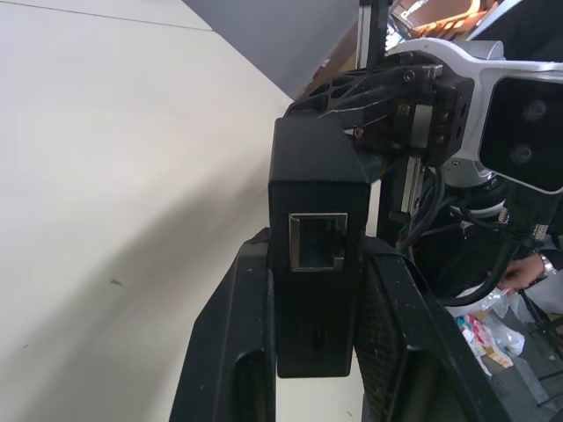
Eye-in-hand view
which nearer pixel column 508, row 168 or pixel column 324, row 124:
pixel column 324, row 124
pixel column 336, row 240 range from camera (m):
0.072
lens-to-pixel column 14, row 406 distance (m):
0.118
